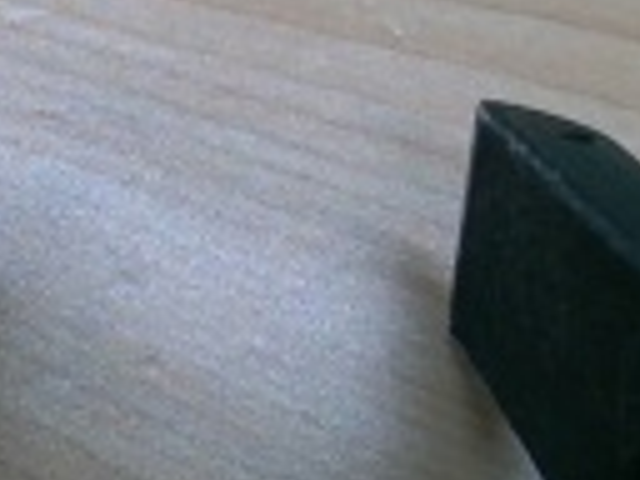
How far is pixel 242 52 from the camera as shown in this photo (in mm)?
122

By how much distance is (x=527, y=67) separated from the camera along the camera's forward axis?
0.127m

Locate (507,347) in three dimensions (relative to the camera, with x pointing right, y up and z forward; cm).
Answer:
(1.5, -0.9, 9.4)

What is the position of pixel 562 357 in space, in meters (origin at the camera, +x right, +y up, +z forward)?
(0.017, -0.008, 0.083)

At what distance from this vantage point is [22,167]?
0.111 metres

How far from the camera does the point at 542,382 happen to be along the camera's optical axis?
0.282 ft

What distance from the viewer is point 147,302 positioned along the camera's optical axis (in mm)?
108

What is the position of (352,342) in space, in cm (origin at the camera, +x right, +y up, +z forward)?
(0.3, -1.0, 11.0)

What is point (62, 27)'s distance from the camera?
0.120m

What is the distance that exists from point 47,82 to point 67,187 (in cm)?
1.3

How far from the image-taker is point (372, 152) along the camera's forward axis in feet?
0.391

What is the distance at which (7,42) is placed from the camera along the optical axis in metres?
0.118

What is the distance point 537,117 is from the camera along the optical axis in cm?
9.3

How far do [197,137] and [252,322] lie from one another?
0.021m
